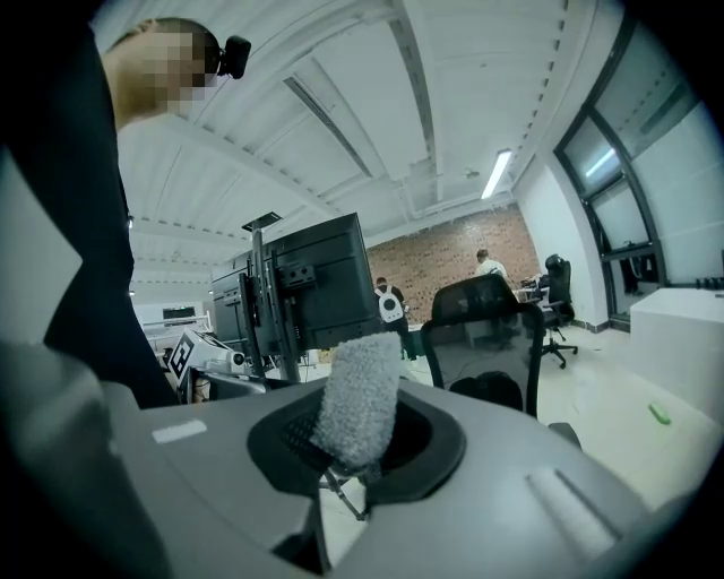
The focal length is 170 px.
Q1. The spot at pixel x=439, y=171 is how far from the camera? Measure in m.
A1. 2.045 m.

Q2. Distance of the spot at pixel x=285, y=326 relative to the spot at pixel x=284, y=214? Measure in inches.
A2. 96.2 in.

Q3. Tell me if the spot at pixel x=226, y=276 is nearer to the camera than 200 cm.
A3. Yes.

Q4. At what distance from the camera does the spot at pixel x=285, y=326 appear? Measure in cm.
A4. 81.5 cm.

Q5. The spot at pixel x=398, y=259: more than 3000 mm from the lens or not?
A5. Yes.

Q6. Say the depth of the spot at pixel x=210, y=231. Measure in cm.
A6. 224.7 cm.

